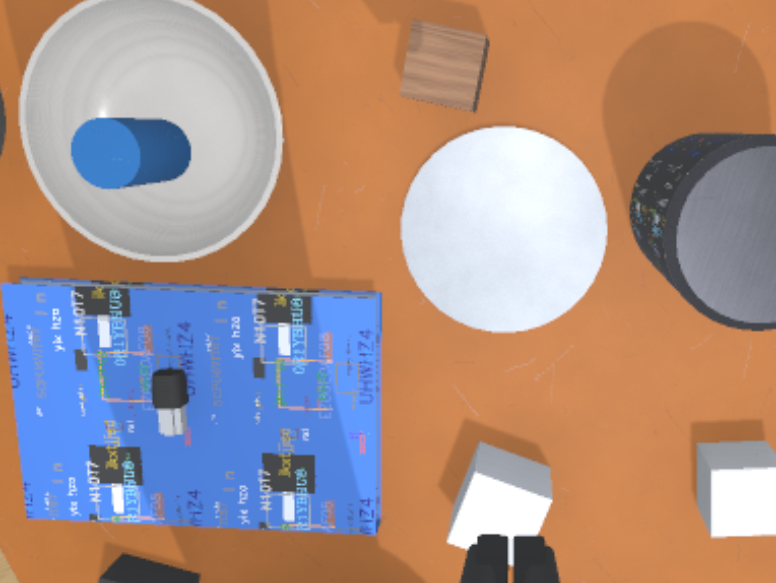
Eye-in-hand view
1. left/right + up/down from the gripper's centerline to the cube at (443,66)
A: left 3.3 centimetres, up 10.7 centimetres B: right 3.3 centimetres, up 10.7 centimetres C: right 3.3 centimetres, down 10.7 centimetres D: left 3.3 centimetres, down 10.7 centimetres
A
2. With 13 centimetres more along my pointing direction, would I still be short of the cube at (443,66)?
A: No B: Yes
B
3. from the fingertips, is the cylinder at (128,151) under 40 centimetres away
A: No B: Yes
B
